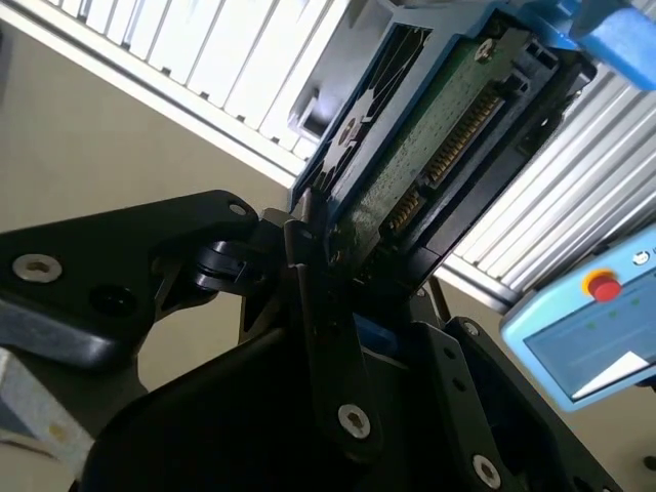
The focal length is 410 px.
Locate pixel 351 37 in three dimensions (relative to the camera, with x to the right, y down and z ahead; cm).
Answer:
(2.2, -18.5, 36.2)

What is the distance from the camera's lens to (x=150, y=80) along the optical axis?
39.4 cm

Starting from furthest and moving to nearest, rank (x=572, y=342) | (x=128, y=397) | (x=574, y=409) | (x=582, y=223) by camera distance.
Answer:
(x=574, y=409), (x=572, y=342), (x=582, y=223), (x=128, y=397)

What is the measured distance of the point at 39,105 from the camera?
1.206 meters

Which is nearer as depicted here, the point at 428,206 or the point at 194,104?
the point at 428,206

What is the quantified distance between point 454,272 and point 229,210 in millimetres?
429

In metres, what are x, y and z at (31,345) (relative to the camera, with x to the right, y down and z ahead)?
(-0.046, 0.016, 0.062)

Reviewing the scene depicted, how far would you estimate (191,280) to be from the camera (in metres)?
0.105

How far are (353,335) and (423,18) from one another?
0.385 feet

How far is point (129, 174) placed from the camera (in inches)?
52.12

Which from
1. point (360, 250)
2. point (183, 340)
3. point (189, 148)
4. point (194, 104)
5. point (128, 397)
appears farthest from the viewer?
point (183, 340)

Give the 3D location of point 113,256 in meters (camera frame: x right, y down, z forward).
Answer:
(-0.041, 0.002, 0.077)

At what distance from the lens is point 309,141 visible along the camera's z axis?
41.8 cm

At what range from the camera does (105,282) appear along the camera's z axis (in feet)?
0.233

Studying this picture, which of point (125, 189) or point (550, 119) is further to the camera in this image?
point (125, 189)

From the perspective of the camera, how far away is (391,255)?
4.37 inches

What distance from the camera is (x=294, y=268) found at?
101mm

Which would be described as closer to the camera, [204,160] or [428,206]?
[428,206]

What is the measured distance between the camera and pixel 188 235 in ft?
0.309

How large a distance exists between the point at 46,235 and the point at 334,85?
348 mm

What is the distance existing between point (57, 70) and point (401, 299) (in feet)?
4.601

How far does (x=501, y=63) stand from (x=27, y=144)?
5.159ft

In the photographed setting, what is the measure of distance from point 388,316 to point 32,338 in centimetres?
8.4
